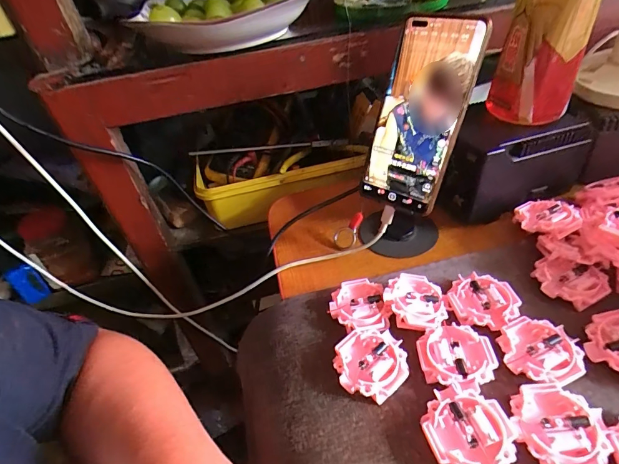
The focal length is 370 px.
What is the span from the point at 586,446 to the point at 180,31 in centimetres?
44.2

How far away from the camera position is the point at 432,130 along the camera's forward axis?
1.074 ft

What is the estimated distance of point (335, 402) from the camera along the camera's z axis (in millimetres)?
269

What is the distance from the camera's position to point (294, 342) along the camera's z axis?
1.040 feet

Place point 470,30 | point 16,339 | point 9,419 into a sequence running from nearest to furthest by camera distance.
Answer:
1. point 9,419
2. point 16,339
3. point 470,30

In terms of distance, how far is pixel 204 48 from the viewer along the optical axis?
15.08 inches

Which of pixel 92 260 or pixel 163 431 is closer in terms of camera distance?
pixel 163 431

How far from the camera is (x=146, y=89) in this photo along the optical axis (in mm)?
388

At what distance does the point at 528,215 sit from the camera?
36.6 cm

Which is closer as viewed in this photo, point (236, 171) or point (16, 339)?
point (16, 339)

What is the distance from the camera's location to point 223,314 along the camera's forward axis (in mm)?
677

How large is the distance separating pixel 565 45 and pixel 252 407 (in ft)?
1.371

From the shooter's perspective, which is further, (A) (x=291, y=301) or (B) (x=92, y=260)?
(B) (x=92, y=260)

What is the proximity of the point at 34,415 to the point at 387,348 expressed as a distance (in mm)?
249

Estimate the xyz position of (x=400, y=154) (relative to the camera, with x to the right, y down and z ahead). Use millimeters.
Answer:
(85, -72, 347)

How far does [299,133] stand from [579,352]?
1.610 ft

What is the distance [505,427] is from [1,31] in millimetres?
519

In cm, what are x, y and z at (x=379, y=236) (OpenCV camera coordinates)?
(7.0, 0.5, 37.2)

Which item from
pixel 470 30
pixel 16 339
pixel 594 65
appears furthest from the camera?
pixel 594 65

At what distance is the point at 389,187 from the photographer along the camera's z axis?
0.359 m

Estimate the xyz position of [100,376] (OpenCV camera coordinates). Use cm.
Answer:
(-15.9, 10.9, 28.2)

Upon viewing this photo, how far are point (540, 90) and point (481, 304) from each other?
22.2 cm

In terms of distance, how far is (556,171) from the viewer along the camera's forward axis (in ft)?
1.302
